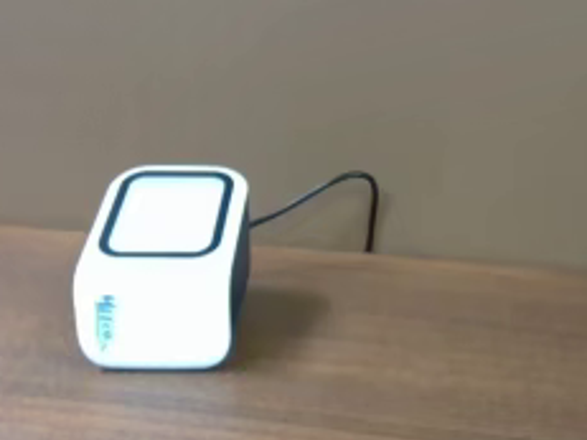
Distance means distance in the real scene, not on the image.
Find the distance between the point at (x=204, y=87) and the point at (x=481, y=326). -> 10.8 in
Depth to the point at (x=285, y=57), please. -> 24.2 in
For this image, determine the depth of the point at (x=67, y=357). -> 20.6 in
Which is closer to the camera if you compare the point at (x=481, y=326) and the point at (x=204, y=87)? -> The point at (x=481, y=326)
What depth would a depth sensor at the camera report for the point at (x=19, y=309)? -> 23.3 in
